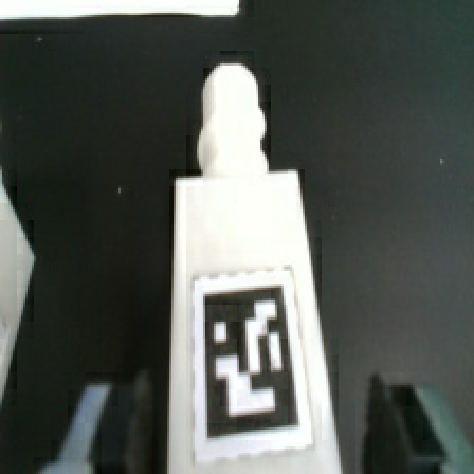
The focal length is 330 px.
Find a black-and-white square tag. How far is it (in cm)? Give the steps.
Pixel: (250, 396)
Edge pixels: (194, 370), (302, 359)
Size in pixels = √((302 − 194)² + (370 − 359)²) = 109 px
True size ≈ 2.5 cm
Distance from the camera = focal length × true size ÷ size in pixels = 330 × 2.5 ÷ 109 = 7.6 cm
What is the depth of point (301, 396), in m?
0.074
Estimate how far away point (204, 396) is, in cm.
7.3
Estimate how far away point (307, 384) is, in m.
0.075
